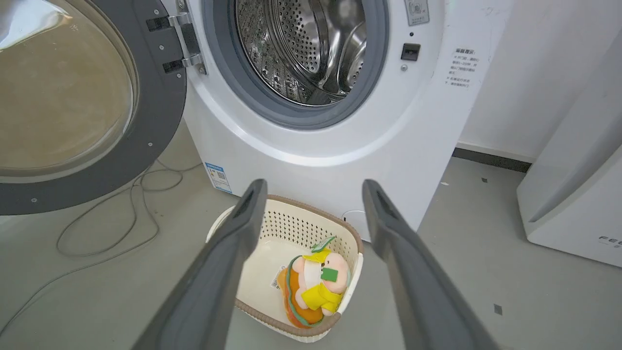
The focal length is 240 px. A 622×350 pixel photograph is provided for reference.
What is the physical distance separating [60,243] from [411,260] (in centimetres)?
99.8

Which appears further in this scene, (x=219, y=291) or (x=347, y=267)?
(x=347, y=267)

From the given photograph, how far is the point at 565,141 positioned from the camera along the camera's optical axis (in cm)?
54.2

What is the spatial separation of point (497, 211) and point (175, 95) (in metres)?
0.915

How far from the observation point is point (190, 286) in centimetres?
6.2

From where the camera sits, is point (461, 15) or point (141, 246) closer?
point (461, 15)

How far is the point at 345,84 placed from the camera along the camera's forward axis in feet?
2.574

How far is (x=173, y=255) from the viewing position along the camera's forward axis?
2.104 ft

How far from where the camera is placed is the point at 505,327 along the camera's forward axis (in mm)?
484

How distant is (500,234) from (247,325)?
697mm

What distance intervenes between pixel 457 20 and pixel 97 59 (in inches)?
20.79

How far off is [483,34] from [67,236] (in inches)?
42.88

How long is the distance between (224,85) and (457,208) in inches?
28.87

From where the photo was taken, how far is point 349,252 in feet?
1.660

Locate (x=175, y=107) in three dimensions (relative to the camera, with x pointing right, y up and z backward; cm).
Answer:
(-27.8, 13.5, -49.5)

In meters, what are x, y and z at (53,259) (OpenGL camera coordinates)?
(-0.717, -0.246, -0.638)

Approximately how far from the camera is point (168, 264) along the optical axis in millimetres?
621

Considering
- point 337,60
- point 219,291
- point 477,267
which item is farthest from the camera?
point 337,60

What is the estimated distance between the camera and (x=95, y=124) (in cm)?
41.4

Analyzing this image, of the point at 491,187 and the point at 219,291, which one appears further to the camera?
the point at 491,187

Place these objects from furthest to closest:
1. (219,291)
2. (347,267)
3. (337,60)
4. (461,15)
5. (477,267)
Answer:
(337,60) > (477,267) > (347,267) > (461,15) > (219,291)

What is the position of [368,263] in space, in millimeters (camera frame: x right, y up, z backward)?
(149, -229, -597)

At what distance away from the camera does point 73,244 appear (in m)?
0.677
